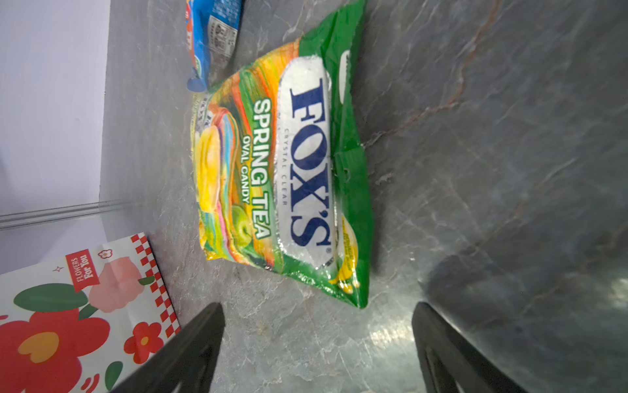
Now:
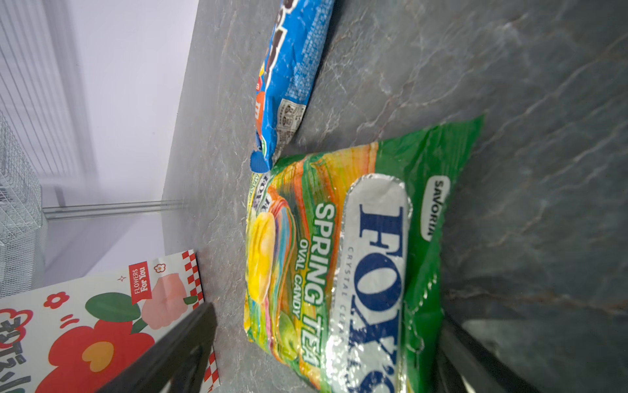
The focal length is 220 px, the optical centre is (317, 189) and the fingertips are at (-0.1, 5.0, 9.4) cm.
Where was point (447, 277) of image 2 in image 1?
[360, 134]
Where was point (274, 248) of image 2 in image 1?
[220, 153]
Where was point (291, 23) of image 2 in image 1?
out of view
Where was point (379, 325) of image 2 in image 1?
[313, 179]
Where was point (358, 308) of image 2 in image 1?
[296, 172]
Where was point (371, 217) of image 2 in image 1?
[299, 97]
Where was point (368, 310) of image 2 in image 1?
[304, 171]
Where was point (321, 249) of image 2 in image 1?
[262, 138]
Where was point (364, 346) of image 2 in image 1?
[303, 201]
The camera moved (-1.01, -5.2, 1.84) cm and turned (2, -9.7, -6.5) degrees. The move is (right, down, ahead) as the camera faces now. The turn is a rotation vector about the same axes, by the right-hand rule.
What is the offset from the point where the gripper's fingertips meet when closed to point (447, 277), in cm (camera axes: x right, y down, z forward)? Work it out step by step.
Same point in image 1: (360, 134)
Lens distortion: small
Corrected for the turn = (360, 134) rotated by (-2, 9.7, 6.5) degrees = (406, 147)
Shift in y = 147 - 277 = -130 px
Pixels from centre = 147 - 189 = -42 px
Depth = (focal length * move down - pixels from centre * move ahead) / shift = (220 * (-5.2) - (-42) * 1.84) / (-130) = (-1144 - (-77.28)) / (-130) = -1066.72 / (-130) = 8.2 cm
Right of the camera: about 4.8 cm
Down from the camera: about 3.1 cm
From the fingertips = (right, down, depth) - fingertips = (4.8, 3.1, 8.2) - (-0.1, 5.0, 9.4) = (4.9, -1.9, -1.2) cm
Between the fingers? no
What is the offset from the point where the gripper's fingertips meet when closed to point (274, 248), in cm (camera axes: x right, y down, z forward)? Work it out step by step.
Same point in image 1: (220, 153)
Lens distortion: small
Corrected for the turn = (220, 153) rotated by (-2, 9.7, 6.5) degrees = (266, 155)
Shift in y = 155 - 248 = -93 px
Pixels from centre = 155 - 189 = -34 px
Depth = (focal length * move down - pixels from centre * move ahead) / shift = (220 * (-5.2) - (-34) * 1.84) / (-93) = (-1144 - (-62.56)) / (-93) = -1081.44 / (-93) = 11.6 cm
Right of the camera: about -2.3 cm
Down from the camera: about 2.9 cm
From the fingertips = (right, down, depth) - fingertips = (-2.3, 2.9, 11.6) - (-0.1, 5.0, 9.4) = (-2.2, -2.1, 2.2) cm
Between the fingers? no
